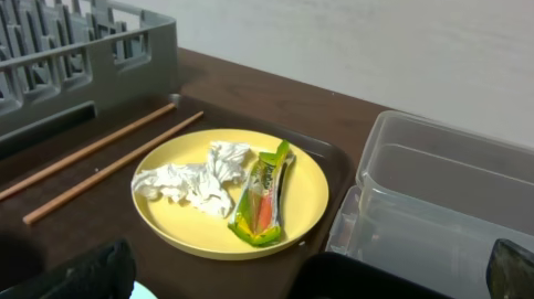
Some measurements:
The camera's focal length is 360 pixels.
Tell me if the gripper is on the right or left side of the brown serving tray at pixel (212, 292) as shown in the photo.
Right
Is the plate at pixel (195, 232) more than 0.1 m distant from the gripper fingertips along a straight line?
Yes
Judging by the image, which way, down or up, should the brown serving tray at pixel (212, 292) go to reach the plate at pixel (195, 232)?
Up
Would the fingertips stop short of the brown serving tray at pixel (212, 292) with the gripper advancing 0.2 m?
No
